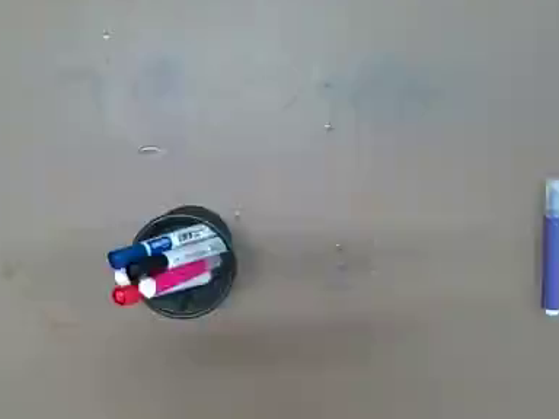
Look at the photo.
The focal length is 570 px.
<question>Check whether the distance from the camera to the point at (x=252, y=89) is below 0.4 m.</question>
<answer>Nope</answer>
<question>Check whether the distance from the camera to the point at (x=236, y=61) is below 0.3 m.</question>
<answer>Nope</answer>
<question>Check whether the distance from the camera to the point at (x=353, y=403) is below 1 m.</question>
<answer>Yep</answer>
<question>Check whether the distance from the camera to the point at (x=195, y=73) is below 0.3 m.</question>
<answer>Nope</answer>
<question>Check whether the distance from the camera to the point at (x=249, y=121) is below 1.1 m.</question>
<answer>Yep</answer>
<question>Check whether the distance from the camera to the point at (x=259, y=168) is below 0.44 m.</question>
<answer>Nope</answer>
